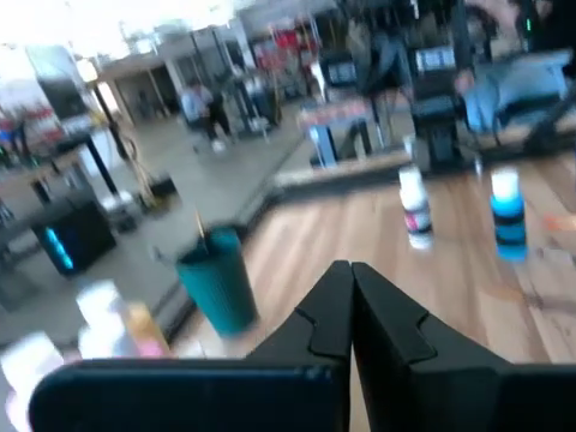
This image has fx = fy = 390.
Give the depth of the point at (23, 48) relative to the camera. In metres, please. Around 3.74 m.
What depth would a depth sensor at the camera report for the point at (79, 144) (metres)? Around 3.95 m.
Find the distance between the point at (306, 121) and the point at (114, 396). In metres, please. Around 1.88 m.
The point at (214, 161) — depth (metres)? Around 5.26 m.
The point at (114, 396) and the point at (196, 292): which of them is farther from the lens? The point at (196, 292).
